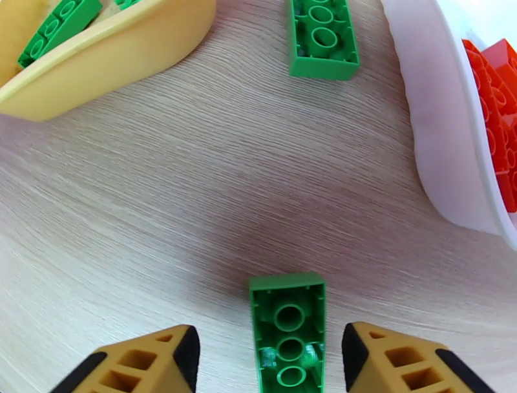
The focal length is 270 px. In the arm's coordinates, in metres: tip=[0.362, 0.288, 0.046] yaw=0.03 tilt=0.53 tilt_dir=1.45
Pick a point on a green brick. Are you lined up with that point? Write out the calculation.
Green brick: at (322, 39)
Spot straight below the gripper: (269, 325)
Gap right in the image ≈ 0.028 m
Gap up in the image ≈ 0.131 m
Image right, in the arm's axes = (cos(yaw), sin(yaw)) = (cos(0.03), sin(0.03)) = (1.000, 0.030)
Image up, in the arm's axes = (-sin(yaw), cos(yaw)) = (-0.030, 1.000)
Move = gap right × image right + gap up × image up = 0.028 × (1.000, 0.030) + 0.131 × (-0.030, 1.000) = (0.024, 0.132) m
Goal = tip + move = (0.362, 0.288) + (0.024, 0.132) = (0.386, 0.420) m
Length of the move = √(0.024² + 0.132²) = 0.134 m
Lined up (within 0.02 m)? 0.134 ≥ 0.02, so no
